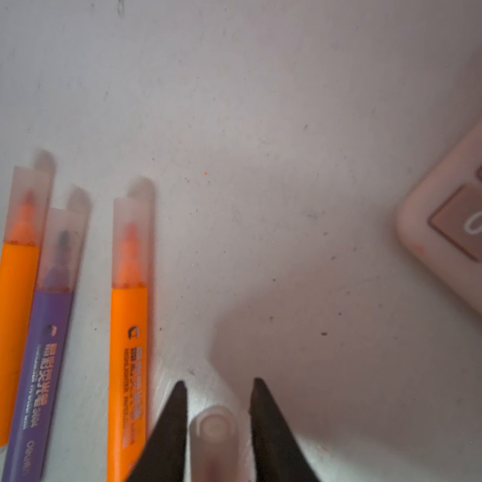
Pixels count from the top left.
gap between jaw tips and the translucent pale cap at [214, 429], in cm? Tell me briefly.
Measured from the fingertips, the translucent pale cap at [214, 429] is 2.7 cm away.

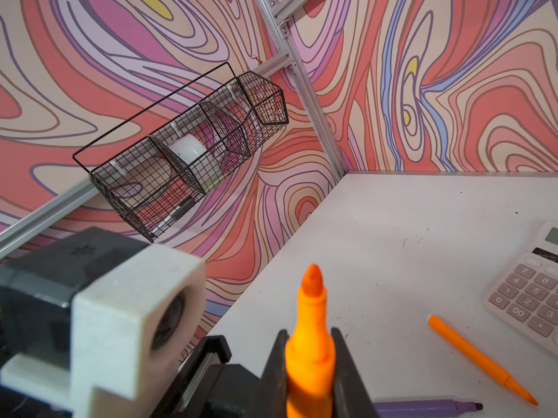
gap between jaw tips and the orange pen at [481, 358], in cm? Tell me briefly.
Measured from the fingertips, the orange pen at [481, 358] is 29.7 cm away.

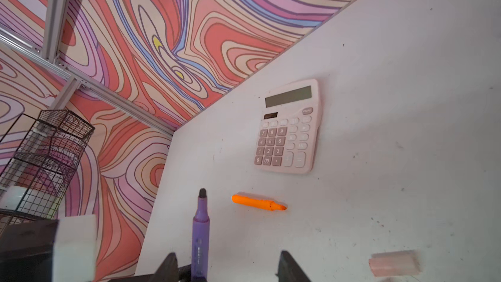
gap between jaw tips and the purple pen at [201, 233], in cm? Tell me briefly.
Measured from the fingertips, the purple pen at [201, 233] is 8.0 cm away.

